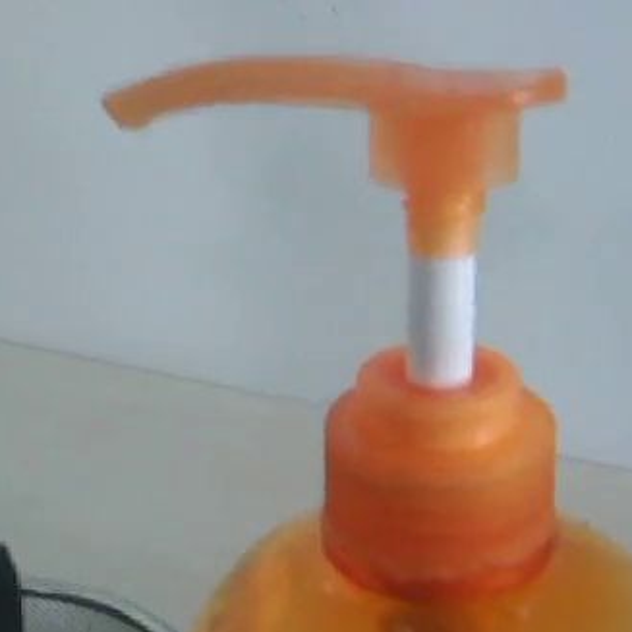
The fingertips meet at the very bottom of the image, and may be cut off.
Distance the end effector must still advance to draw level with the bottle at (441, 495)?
~0.5 inches.

